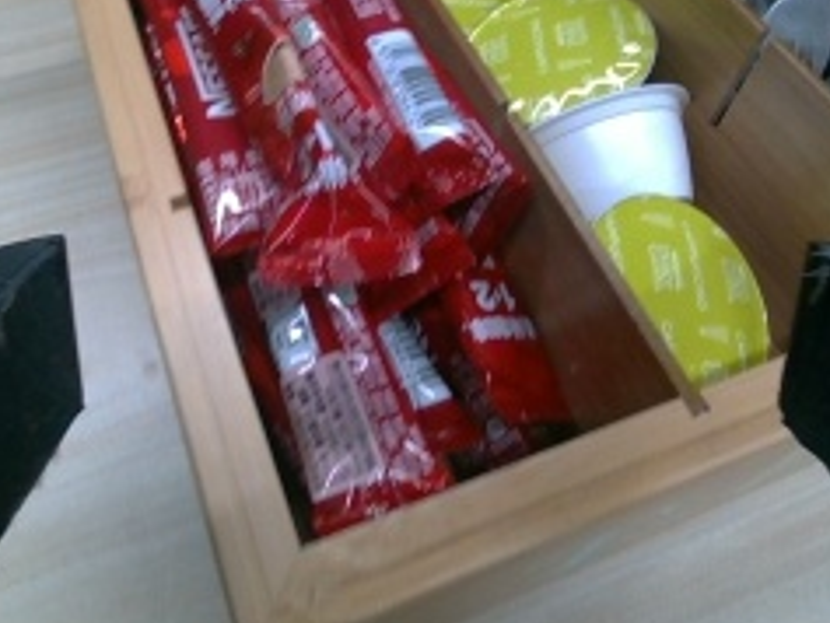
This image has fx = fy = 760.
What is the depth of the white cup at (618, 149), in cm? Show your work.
True span ≈ 2.4 cm
Opposite edges: (607, 97), (628, 192)
Apparent span = sqrt((628 - 607)^2 + (192 - 97)^2) = 97 px
Depth = focal length * true span / apparent span = 760 * 2.4 / 97 = 18.8 cm
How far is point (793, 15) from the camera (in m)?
0.194
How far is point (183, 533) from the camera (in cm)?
18.3
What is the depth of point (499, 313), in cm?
16.7
